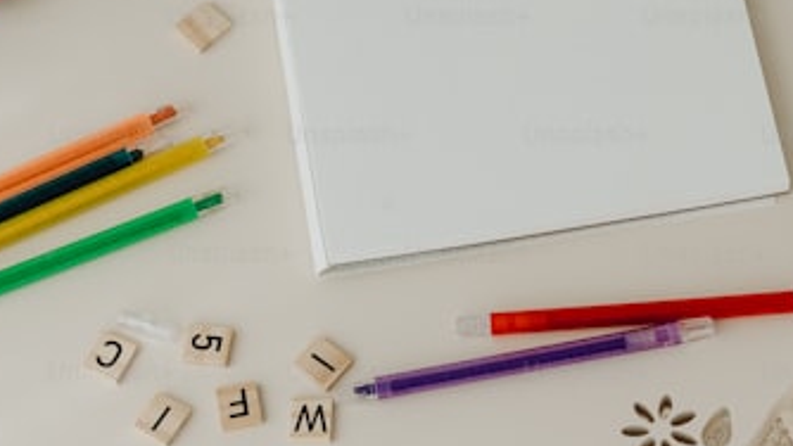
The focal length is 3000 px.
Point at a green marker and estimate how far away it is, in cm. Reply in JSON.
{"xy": [53, 262], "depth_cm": 120.8}
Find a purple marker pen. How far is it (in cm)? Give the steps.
Pixel: (537, 357)
Endpoints: (352, 390), (713, 323)
Span in pixels = sqrt((713 - 352)^2 + (390 - 323)^2) = 367 px
Physical span ≈ 14.4 cm
Distance = focal length * physical span / span in pixels = 3000 * 14.4 / 367 = 117.7 cm
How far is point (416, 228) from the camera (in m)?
1.198
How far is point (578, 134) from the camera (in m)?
1.215
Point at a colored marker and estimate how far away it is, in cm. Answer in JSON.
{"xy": [644, 311], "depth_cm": 117.6}
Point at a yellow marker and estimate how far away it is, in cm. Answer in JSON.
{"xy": [60, 209], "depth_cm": 121.7}
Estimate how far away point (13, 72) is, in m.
1.252
